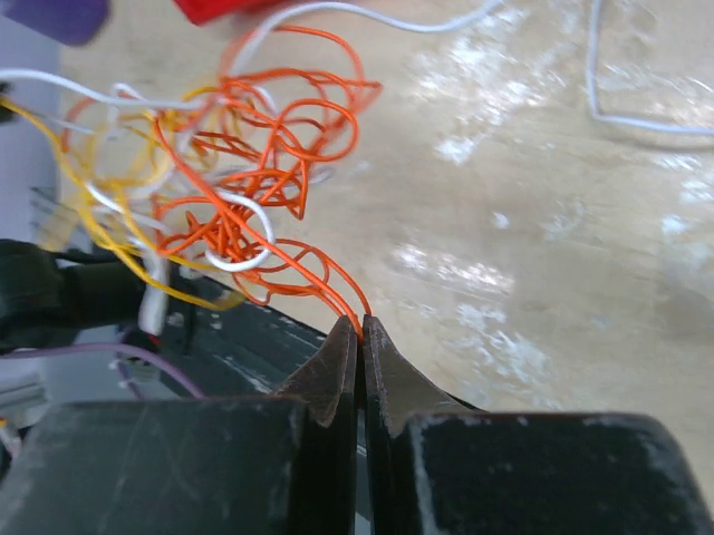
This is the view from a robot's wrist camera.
Q: Tell me how far into the scene the spot at [310, 326] sits, measured from the camera. Measure in inches.
A: 12.9 in
Q: The spot at [422, 249] is less than 16 in from camera, true? True or false?
A: true
Q: Give the depth of the spot at [463, 44] relative to the camera. Measure in inches.
A: 9.4 in
